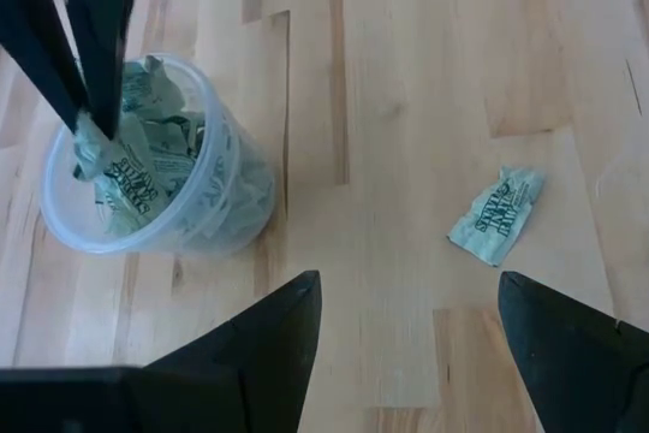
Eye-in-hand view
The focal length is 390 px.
If the end effector should aim straight at the cup located at (156,168), what in-plane move is needed, in inches? A rough figure will do. Spell it out.
Answer:
five inches left and one inch up
would 5 inches of forward travel leave the gripper short of the cup located at (156,168)
Yes or no?
Answer:
no
